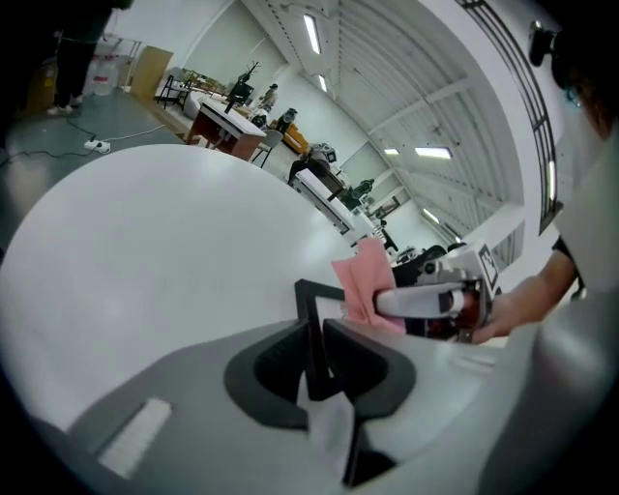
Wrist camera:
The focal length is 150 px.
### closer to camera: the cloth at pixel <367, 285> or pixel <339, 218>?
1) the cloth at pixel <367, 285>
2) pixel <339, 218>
1

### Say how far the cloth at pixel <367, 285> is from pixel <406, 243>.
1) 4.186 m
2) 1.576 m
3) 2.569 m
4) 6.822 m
4

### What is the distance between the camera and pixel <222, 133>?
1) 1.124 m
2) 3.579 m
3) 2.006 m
1

